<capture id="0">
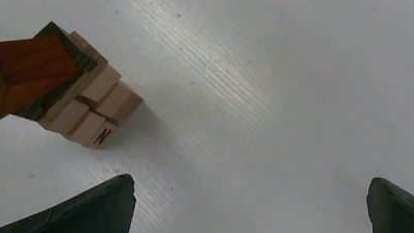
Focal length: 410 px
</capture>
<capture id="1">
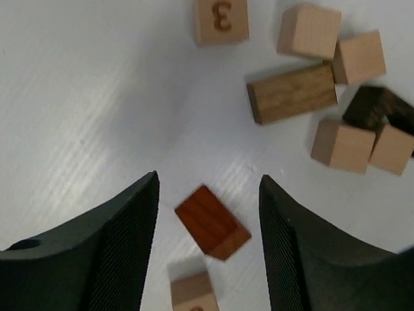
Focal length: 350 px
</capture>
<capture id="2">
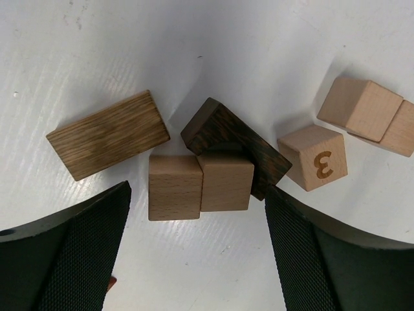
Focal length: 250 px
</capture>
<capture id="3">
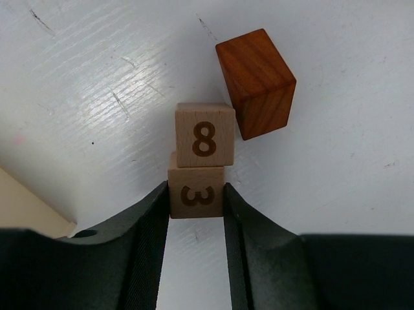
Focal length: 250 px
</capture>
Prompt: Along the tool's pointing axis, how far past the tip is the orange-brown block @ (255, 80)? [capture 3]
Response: 3 cm

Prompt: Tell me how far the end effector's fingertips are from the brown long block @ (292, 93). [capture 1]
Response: 12 cm

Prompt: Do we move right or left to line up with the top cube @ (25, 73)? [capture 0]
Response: left

